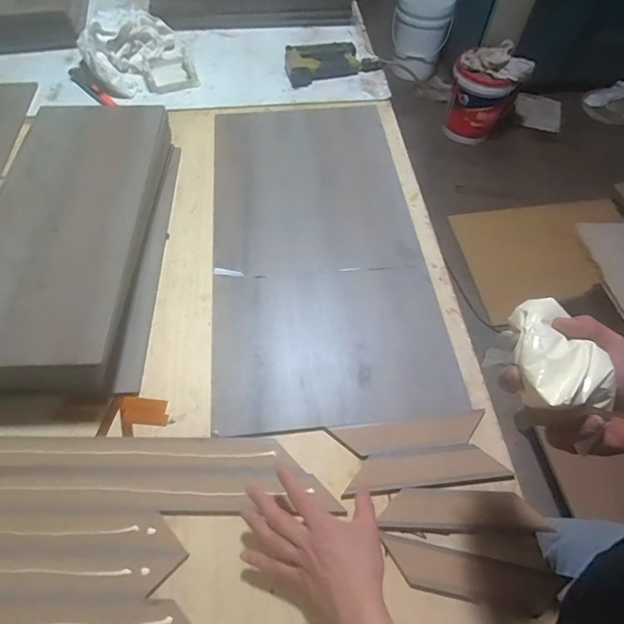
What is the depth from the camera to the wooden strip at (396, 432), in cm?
55.9
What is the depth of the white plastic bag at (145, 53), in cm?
98.1
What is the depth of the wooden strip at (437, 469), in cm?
53.9
